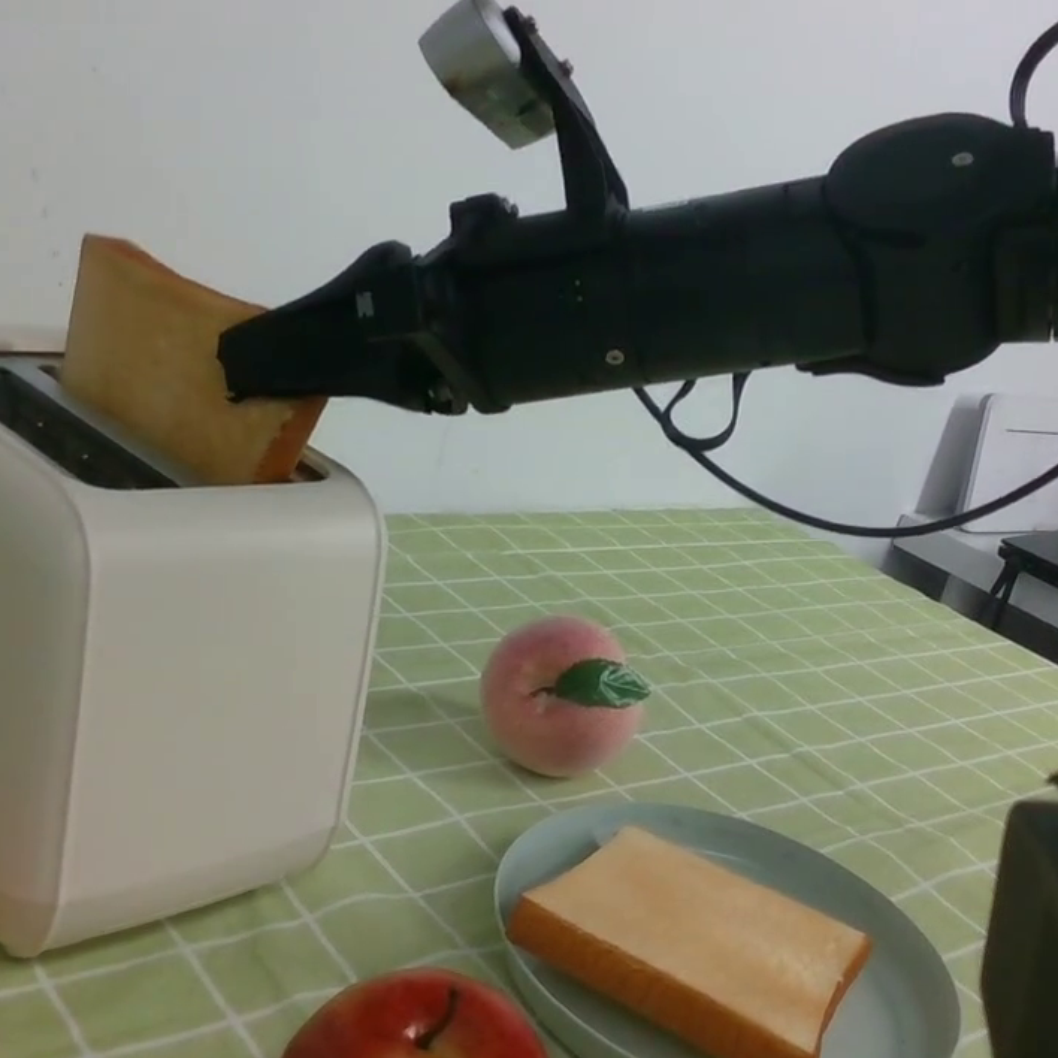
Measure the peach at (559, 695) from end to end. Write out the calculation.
Real size ≈ 7.6 cm
Edges: (515, 630), (605, 762)
Size in the image = √((605 - 515)² + (762 - 630)²) = 160 px
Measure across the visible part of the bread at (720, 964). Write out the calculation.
Real size ≈ 11.0 cm
Edges: (551, 882), (829, 1017)
Size in the image = √((829 - 551)² + (1017 - 882)²) = 309 px
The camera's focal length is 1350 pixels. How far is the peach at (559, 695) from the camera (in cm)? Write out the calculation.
Depth = focal length × real size / size in the image = 1350 × 7.6 / 160 = 64.1 cm
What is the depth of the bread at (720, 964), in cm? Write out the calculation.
Depth = focal length × real size / size in the image = 1350 × 11.0 / 309 = 48.1 cm
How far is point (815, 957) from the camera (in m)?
0.509
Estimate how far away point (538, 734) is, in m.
0.627
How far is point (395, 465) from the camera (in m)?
0.944
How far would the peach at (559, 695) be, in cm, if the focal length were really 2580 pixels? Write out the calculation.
Depth = focal length × real size / size in the image = 2580 × 7.6 / 160 = 122.5 cm
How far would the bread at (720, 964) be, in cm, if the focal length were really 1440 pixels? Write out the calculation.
Depth = focal length × real size / size in the image = 1440 × 11.0 / 309 = 51.3 cm
